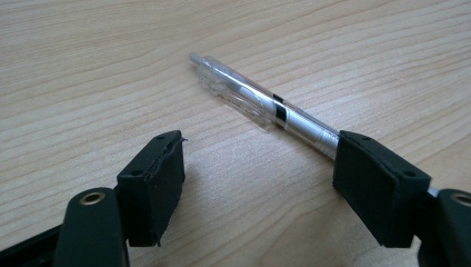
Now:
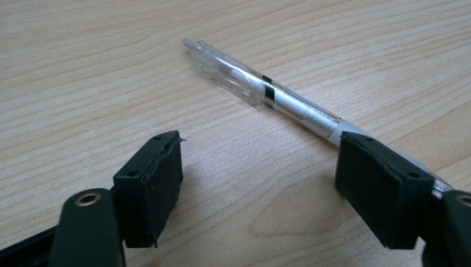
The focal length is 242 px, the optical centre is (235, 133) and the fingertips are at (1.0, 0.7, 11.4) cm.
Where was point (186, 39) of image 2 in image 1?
[192, 54]
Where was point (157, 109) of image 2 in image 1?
[161, 129]
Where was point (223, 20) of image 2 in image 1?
[231, 32]
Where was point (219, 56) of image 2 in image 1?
[227, 72]
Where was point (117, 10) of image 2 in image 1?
[120, 21]
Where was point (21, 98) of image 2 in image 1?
[21, 115]
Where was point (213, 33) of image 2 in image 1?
[220, 46]
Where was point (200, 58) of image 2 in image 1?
[207, 74]
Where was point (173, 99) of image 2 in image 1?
[179, 118]
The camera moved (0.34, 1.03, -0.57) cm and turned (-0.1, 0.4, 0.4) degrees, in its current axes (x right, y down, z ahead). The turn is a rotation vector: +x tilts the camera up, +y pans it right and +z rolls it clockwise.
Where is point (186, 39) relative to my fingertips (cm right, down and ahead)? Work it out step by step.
Match in image 1: (192, 54)
Lens distortion: small
With the camera's turn undone = (192, 54) rotated by (0.1, -0.4, -0.4) degrees = (190, 54)
Shift in y = 54 - 39 = 15 px
Pixels from centre = 54 - 133 = -79 px
Depth = (focal length * move down - pixels from centre * move ahead) / shift = (242 * 1.03 - (-79) * (-0.57)) / 15 = (249.26 - 45.03) / 15 = 204.23 / 15 = 13.6 cm
Right of the camera = (x - centre x) * depth / focal length = (186 - 235) * 13.6 / 242 = -2.8 cm
Down from the camera = (y - centre y) * depth / focal length = (39 - 133) * 13.6 / 242 = -5.3 cm
From the fingertips = (right, down, depth) - fingertips = (-2.8, -5.3, 13.6) - (1.0, 0.7, 11.4) = (-3.8, -6.0, 2.2) cm
Would closing now pinch that exact spot? no
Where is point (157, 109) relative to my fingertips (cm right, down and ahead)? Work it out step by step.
Match in image 1: (161, 129)
Lens distortion: small
With the camera's turn undone = (161, 129) rotated by (0.1, -0.4, -0.4) degrees = (159, 129)
Shift in y = 129 - 109 = 20 px
Pixels from centre = 129 - 133 = -4 px
Depth = (focal length * move down - pixels from centre * move ahead) / shift = (242 * 1.03 - (-4) * (-0.57)) / 20 = (249.26 - 2.28) / 20 = 246.98 / 20 = 12.3 cm
Right of the camera = (x - centre x) * depth / focal length = (157 - 235) * 12.3 / 242 = -4.0 cm
Down from the camera = (y - centre y) * depth / focal length = (109 - 133) * 12.3 / 242 = -1.2 cm
From the fingertips = (right, down, depth) - fingertips = (-4.0, -1.2, 12.3) - (1.0, 0.7, 11.4) = (-5.0, -1.9, 0.9) cm
Would closing now pinch that exact spot? no
